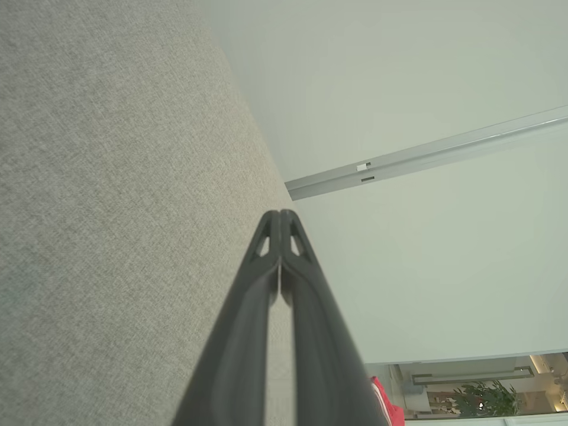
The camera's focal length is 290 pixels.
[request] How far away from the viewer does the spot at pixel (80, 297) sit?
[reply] It's roughly 140 millimeters from the lens.
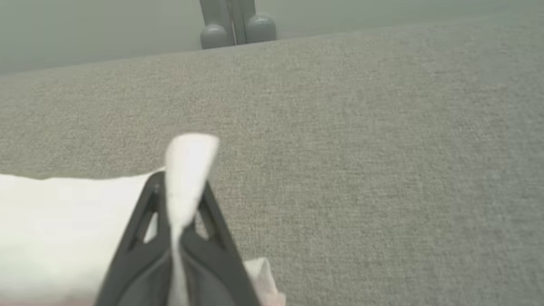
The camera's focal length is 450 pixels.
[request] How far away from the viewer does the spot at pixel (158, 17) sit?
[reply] It's roughly 626 millimeters from the lens.
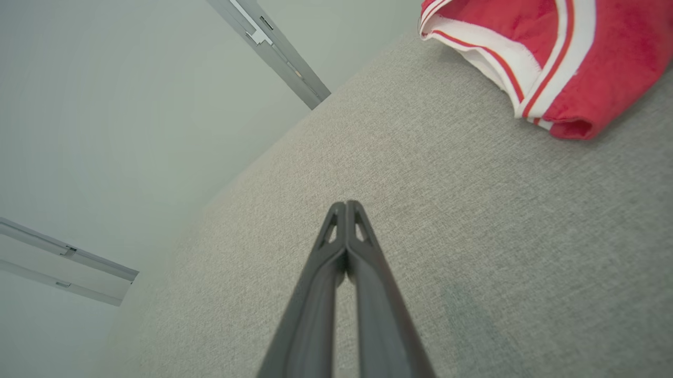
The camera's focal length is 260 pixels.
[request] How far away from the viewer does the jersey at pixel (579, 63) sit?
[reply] It's roughly 136 millimeters from the lens.
